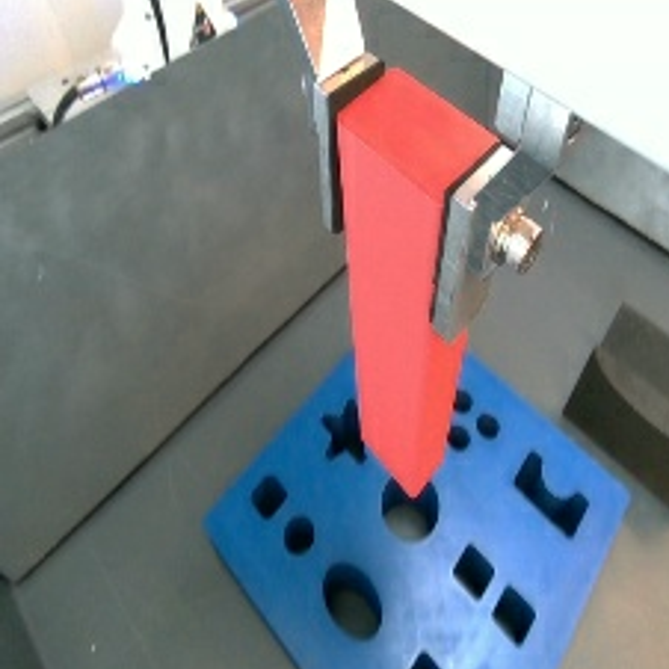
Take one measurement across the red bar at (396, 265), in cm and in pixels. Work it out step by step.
Physical span: about 14.3 cm
Opposite edges: (370, 447), (423, 87)
Apparent span = sqrt((423 - 370)^2 + (447 - 87)^2) = 364 px
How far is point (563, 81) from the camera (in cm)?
7.3
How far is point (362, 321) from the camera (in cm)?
18.2
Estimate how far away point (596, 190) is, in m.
0.57
